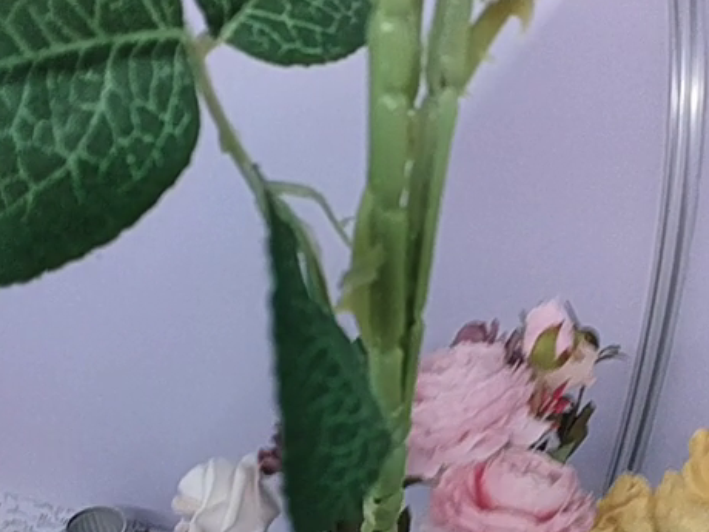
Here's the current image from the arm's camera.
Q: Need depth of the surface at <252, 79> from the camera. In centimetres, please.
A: 52.2 centimetres
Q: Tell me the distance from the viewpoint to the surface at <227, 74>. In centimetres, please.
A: 52.5 centimetres
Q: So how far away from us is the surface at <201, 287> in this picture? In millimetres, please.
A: 580 millimetres
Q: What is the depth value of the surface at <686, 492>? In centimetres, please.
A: 18.5 centimetres
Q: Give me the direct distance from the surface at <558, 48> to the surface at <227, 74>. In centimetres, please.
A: 34.6 centimetres
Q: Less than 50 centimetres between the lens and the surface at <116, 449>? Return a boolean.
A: False
